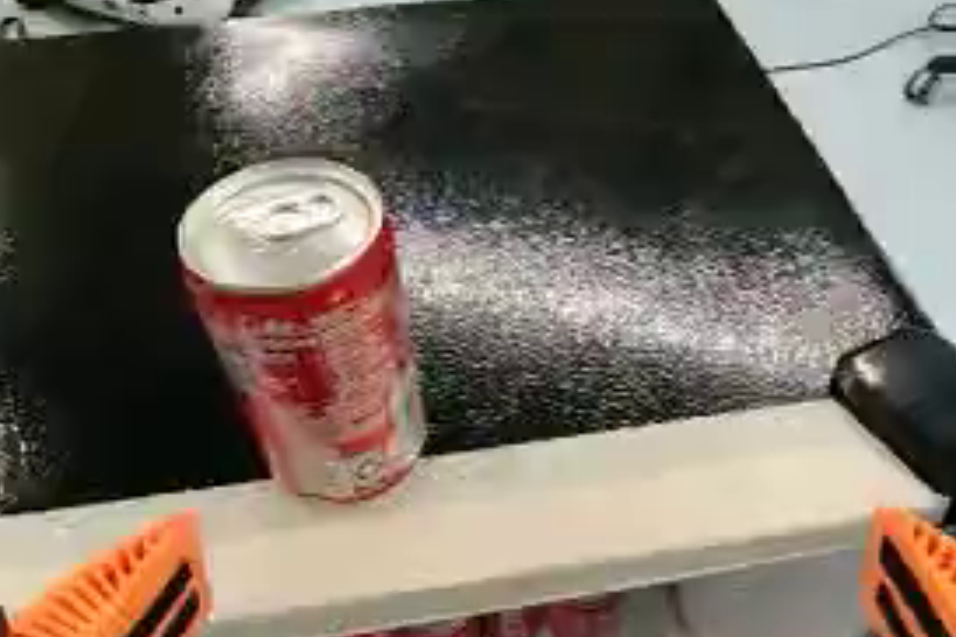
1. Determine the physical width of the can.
5.5 cm
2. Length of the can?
11.0 cm
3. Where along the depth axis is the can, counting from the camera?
22.5 cm
